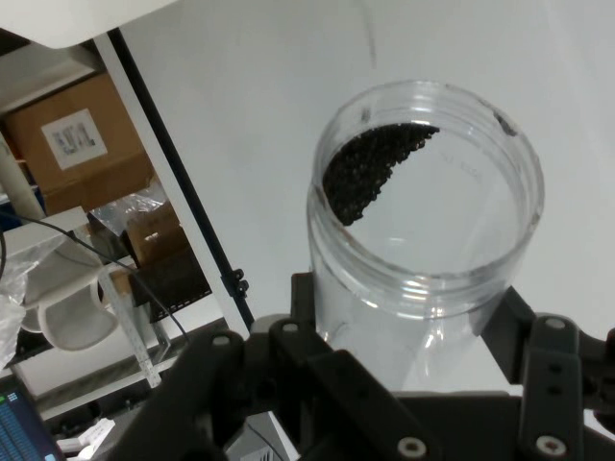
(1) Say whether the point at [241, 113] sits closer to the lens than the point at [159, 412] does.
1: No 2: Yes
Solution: 1
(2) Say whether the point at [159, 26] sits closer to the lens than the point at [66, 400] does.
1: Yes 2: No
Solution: 1
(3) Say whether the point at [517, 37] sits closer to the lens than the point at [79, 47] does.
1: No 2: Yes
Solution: 2
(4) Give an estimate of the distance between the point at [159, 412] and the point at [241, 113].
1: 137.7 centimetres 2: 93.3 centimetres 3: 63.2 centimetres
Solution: 2
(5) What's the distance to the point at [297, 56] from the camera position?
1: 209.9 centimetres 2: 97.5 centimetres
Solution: 2
